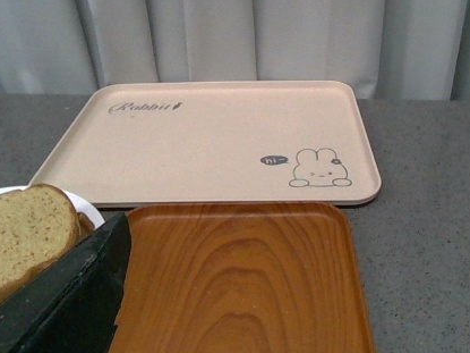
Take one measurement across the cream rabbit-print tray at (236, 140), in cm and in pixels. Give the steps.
True size ≈ 37.6 cm
Edge pixels: (55, 145), (368, 142)
Apparent size = √((368 - 55)² + (145 - 142)²) = 313 px
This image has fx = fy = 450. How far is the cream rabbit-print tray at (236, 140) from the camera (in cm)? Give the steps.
Depth = focal length × true size / apparent size = 450 × 37.6 / 313 = 54.1 cm
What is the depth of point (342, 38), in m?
0.623
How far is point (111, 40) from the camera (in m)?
0.622
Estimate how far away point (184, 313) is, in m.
0.353
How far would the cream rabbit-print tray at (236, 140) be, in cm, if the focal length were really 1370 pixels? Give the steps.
Depth = focal length × true size / apparent size = 1370 × 37.6 / 313 = 164.6 cm
